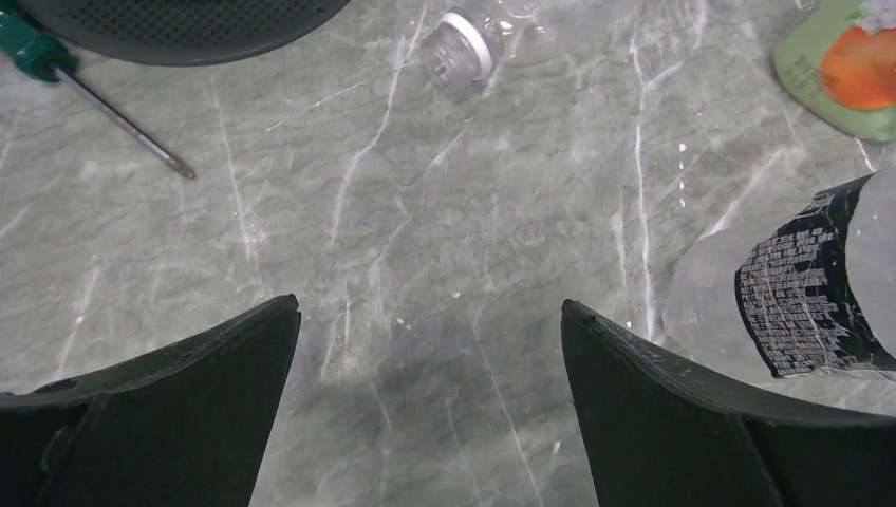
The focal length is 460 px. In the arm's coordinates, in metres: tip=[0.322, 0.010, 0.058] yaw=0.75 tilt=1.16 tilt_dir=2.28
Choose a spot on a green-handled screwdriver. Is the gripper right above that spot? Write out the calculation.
Green-handled screwdriver: pixel (35, 50)
Where the gripper would land: (423, 325)
Error right in the picture: about -0.163 m
Error up in the picture: about 0.108 m
Picture right, in the arm's axes = (cos(yaw), sin(yaw)) = (cos(0.75), sin(0.75)) = (0.732, 0.682)
Picture up, in the arm's axes = (-sin(yaw), cos(yaw)) = (-0.682, 0.732)
Move = error right * picture right + error up * picture up = -0.163 * (0.732, 0.682) + 0.108 * (-0.682, 0.732) = (-0.193, -0.032) m
Goal = tip + move = (0.322, 0.010) + (-0.193, -0.032) = (0.129, -0.022) m
Distance to move = sqrt((-0.193)^2 + (-0.032)^2) = 0.196 m
Lined up (within 0.02 m)? 0.196 >= 0.02, so no
